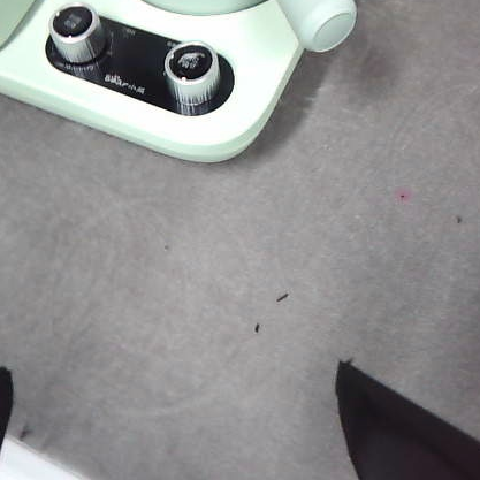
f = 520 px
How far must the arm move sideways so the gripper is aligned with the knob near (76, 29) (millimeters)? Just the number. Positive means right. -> -63
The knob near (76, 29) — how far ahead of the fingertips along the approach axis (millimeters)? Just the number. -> 264
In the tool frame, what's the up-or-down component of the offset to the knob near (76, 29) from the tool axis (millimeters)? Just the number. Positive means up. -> 88
